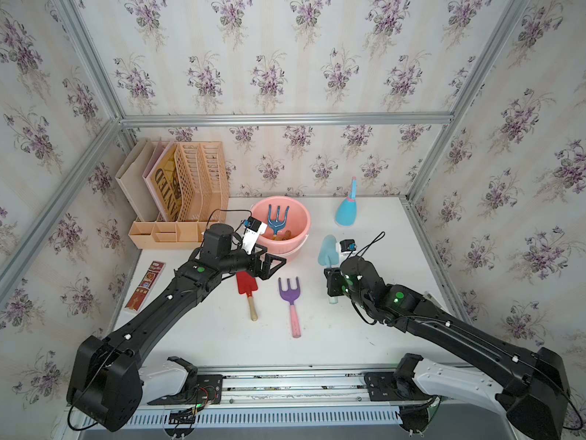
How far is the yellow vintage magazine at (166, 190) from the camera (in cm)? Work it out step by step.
Opposite edges: (162, 159), (170, 220)
Actual size ≈ 22.6 cm
Size in the image = √((170 − 162)² + (220 − 159)²) = 62 px
Focal length ≈ 270 px
Distance from the camera = focal length × actual size ÷ size in the image = 270 × 22.6 ÷ 62 = 98.4 cm
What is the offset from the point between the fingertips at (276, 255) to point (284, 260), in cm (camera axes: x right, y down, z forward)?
2.3, 0.9, -4.5
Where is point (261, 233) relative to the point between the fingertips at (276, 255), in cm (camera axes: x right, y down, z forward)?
-3.9, -6.7, -6.6
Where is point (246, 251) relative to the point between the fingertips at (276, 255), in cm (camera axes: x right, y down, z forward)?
-7.8, -1.8, -7.2
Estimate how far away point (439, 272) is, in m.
1.02
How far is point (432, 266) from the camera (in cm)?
103.1
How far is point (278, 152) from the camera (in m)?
1.11
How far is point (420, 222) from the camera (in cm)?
120.4
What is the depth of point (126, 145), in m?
1.01
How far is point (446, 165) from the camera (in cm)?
105.7
